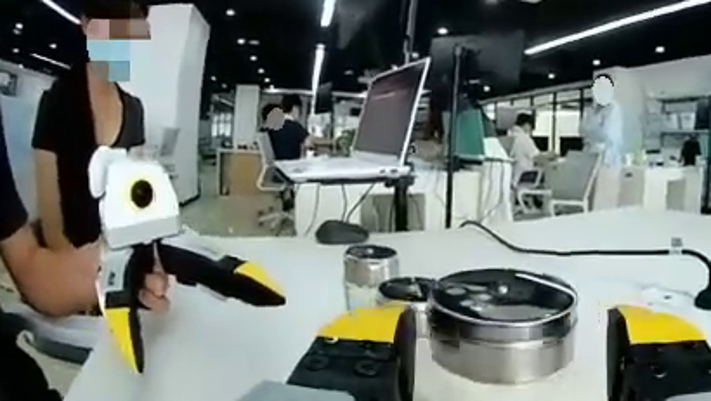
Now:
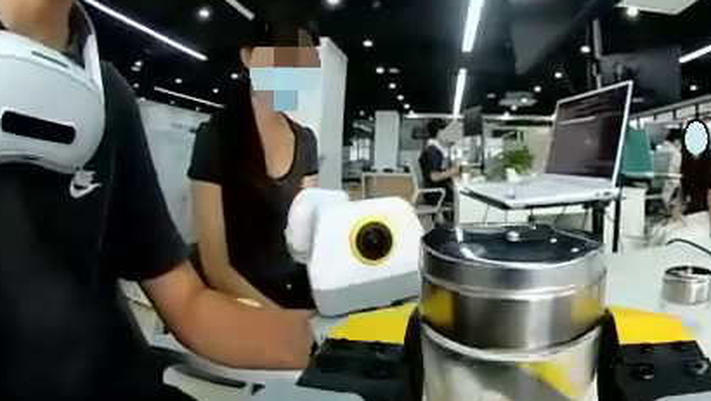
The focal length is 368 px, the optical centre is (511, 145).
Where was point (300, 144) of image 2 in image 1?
[128, 115]
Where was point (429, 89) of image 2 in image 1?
[288, 63]
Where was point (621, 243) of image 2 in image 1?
[453, 224]
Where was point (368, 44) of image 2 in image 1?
[231, 13]
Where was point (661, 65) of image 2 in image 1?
[504, 49]
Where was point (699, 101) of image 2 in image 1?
[558, 89]
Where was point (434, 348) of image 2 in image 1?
moved
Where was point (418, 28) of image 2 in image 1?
[280, 0]
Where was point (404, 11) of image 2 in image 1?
out of view
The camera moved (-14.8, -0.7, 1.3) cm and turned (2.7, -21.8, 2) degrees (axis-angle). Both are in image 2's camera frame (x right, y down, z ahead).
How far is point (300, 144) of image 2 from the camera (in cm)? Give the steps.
Match in image 1: (128, 115)
Lens distortion: too large to triangulate
Estimated depth ≈ 79.4 cm
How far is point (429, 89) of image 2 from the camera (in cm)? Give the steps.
Match in image 1: (288, 63)
Lens distortion: too large to triangulate
Estimated depth ≈ 659.6 cm
